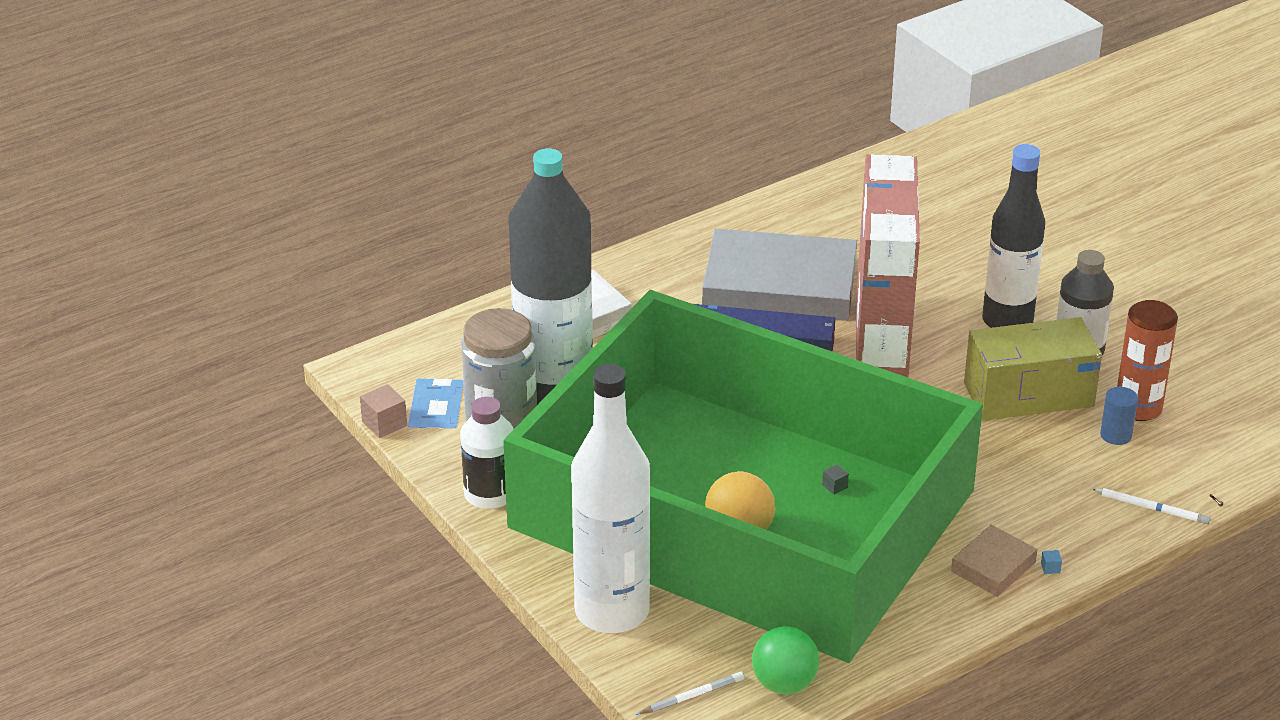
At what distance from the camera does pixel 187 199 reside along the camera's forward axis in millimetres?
4371

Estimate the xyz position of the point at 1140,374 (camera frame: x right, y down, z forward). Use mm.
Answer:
(545, 16, 2692)

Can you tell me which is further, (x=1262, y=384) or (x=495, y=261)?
(x=495, y=261)

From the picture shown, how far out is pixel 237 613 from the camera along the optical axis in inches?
139.47

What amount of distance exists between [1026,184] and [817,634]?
2.024 feet

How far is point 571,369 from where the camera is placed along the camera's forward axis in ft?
8.917

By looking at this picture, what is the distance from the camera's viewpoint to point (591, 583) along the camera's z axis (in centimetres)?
243.9

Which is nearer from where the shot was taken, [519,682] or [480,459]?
[480,459]

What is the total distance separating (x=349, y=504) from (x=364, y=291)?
54.1cm

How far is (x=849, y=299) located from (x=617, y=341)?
1.103 ft

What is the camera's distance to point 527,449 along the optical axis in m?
2.513

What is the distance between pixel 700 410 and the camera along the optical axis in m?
2.747

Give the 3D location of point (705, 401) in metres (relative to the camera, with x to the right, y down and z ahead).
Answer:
(0.073, 0.046, 2.759)

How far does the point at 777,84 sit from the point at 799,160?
262 millimetres

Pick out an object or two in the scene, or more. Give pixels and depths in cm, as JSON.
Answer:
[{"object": "cube", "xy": [383, 411], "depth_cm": 269.6}]

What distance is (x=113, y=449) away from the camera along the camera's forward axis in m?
3.830

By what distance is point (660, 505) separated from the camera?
2.456 meters

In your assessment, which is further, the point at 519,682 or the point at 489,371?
the point at 519,682
